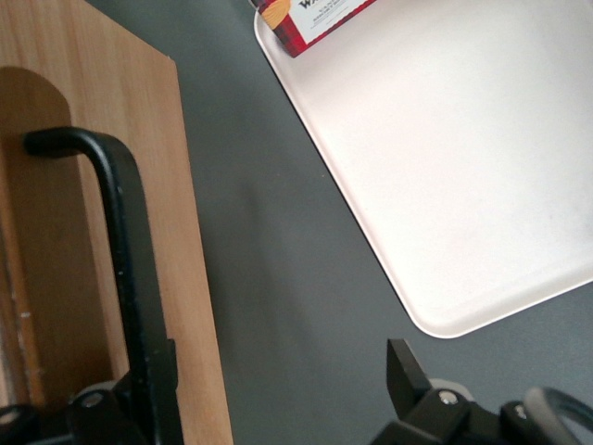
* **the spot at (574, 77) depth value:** 12.1 inches
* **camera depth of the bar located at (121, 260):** 4.1 inches
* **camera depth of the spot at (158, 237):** 7.0 inches
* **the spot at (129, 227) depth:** 4.2 inches
